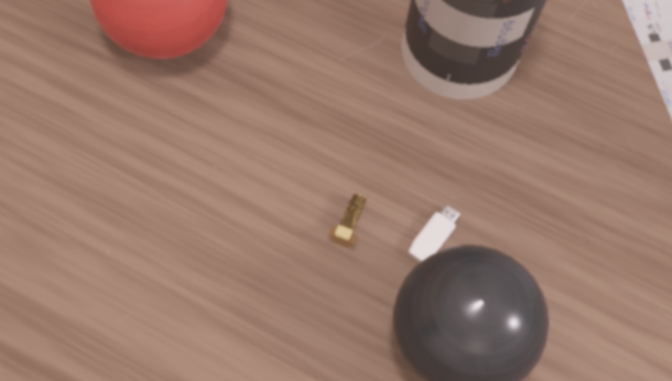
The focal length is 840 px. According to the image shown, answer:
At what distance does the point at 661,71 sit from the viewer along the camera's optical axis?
46.6 centimetres

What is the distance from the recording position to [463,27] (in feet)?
1.302

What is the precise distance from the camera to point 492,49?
16.19 inches

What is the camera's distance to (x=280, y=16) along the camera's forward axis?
470 millimetres

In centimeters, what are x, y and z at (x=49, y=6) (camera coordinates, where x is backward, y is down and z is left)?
(-46.6, -10.3, 16.0)

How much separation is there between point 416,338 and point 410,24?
16.8 cm

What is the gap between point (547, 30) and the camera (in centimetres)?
47.4

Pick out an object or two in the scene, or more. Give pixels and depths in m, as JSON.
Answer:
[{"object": "plug", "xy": [434, 233], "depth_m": 0.416}, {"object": "bolt", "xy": [349, 222], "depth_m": 0.413}, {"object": "ball", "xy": [470, 321], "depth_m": 0.338}]

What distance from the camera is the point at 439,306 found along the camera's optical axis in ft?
1.128

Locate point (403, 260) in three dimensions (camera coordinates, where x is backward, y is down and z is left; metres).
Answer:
(-0.416, 0.034, -0.033)

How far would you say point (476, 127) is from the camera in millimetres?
448

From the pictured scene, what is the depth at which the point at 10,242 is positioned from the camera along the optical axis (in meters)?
0.410
